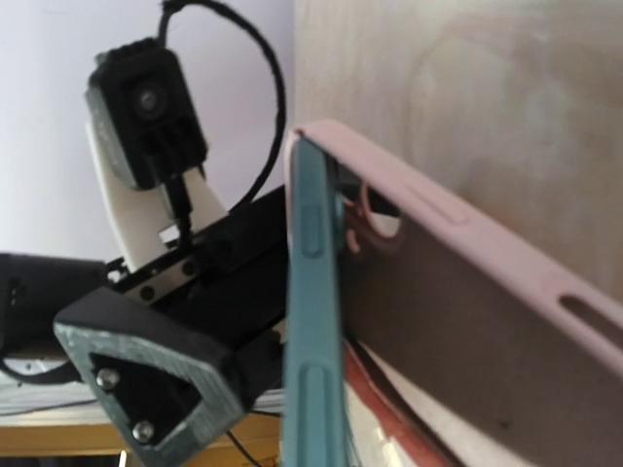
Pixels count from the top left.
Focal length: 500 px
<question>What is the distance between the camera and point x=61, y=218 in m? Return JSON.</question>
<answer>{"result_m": 0.640}</answer>
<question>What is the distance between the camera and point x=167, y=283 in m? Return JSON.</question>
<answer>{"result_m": 0.188}</answer>
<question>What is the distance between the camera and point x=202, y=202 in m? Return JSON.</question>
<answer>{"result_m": 0.217}</answer>
